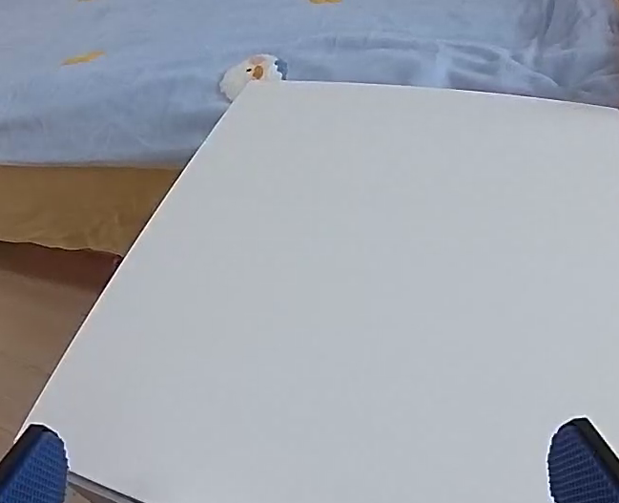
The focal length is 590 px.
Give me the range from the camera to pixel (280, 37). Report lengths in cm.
73.1
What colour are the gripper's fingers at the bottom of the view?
They are blue with black edges.
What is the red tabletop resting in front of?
The tabletop is white, not red.
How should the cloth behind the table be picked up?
Pinch a loose fold and lift gently.
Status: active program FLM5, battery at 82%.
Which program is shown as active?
The active program is FLM5.
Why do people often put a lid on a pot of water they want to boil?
To keep heat in so it boils faster.
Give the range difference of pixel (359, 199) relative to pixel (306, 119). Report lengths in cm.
-7.8
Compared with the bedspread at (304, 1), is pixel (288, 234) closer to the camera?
yes
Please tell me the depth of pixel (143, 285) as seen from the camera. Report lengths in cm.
38.9
